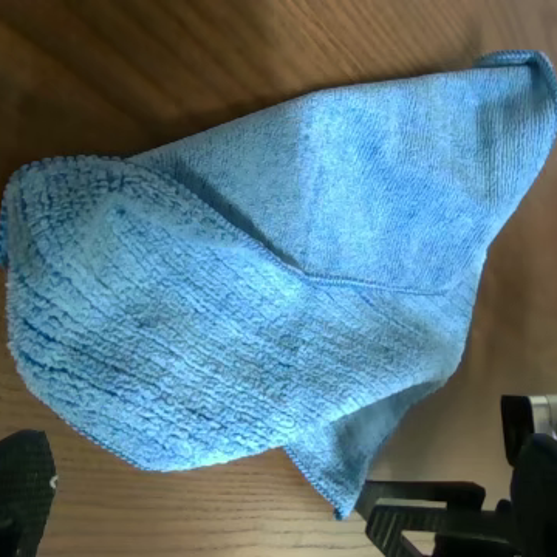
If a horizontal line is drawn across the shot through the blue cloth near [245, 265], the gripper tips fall below it.
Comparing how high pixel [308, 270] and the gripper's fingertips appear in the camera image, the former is higher.
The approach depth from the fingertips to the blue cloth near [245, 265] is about 114 millimetres.
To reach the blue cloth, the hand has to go left.
